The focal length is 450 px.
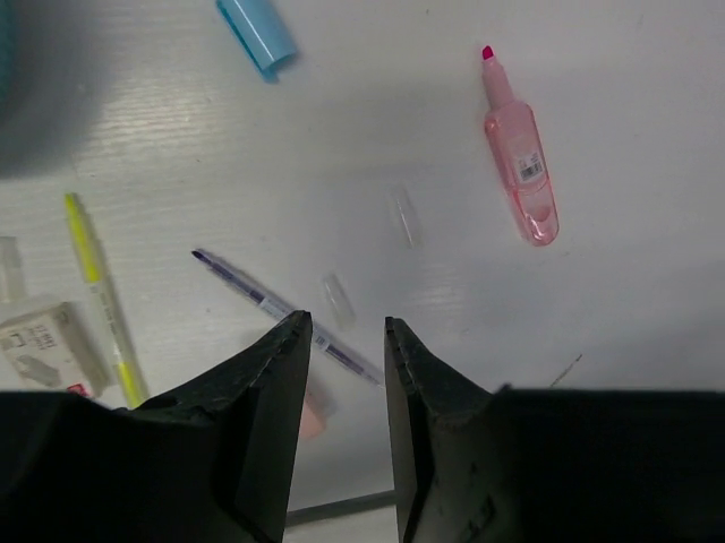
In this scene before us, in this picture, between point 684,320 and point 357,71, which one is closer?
point 357,71

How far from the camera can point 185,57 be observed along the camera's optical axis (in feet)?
0.69

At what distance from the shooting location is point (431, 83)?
9.29 inches

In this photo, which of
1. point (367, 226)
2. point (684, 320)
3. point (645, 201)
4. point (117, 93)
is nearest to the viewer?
point (117, 93)

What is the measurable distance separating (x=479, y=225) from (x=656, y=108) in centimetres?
12.9

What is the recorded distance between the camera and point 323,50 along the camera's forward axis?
0.22 m

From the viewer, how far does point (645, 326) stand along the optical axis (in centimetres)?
31.7

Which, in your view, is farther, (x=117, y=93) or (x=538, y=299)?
(x=538, y=299)

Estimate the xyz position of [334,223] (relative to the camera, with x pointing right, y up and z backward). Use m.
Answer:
(-0.016, 0.029, -0.250)

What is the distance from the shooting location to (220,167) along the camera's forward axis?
229mm

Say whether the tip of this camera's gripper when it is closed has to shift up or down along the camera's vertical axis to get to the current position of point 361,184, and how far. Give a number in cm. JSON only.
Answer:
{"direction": "up", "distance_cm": 6.7}

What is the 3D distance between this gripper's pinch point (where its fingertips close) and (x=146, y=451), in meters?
0.10

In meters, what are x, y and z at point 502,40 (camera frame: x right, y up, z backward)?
(0.075, 0.126, -0.236)

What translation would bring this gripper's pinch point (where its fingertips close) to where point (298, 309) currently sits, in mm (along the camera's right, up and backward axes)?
(-32, -3, -113)

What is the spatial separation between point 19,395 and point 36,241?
23.6 centimetres

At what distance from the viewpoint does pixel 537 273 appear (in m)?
0.29

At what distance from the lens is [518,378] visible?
309 mm

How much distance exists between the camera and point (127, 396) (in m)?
0.26

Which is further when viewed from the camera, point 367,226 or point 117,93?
point 367,226

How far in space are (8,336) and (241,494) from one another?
21.7 centimetres

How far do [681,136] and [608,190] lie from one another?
0.184ft

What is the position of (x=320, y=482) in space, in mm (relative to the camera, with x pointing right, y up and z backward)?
(-29, -143, -305)

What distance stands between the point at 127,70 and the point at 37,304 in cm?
13.0

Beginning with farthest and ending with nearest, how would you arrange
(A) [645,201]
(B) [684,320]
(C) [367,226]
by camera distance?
(B) [684,320]
(A) [645,201]
(C) [367,226]

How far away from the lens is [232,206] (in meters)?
0.24

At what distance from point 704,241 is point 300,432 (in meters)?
0.30

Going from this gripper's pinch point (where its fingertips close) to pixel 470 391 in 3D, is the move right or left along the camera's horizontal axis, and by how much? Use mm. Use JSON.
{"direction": "right", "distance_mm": 26}
